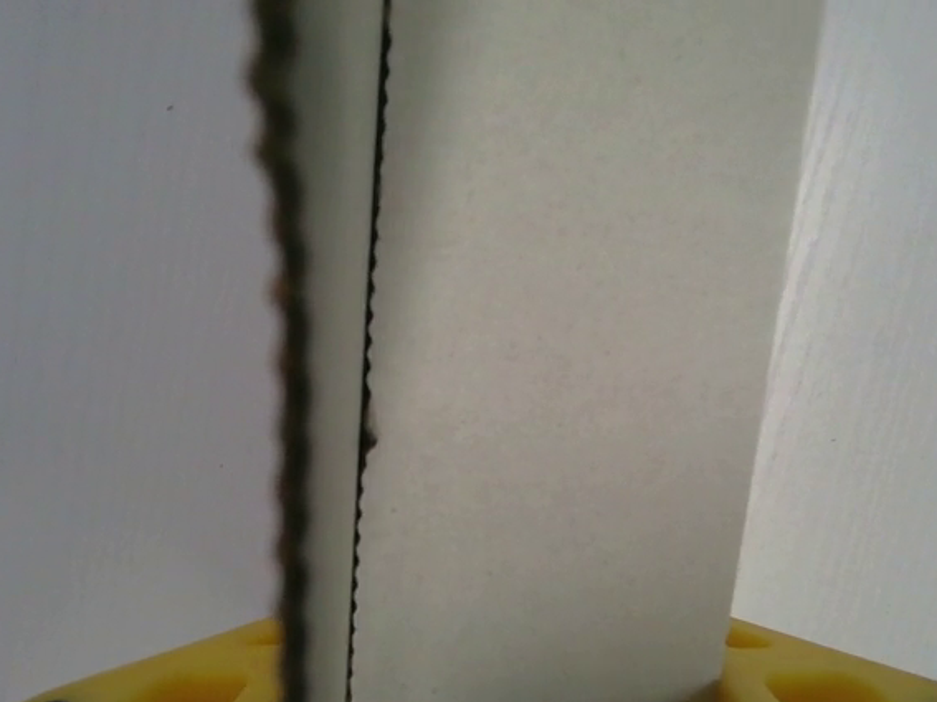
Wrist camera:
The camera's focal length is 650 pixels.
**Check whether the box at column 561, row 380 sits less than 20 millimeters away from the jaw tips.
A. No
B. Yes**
A.

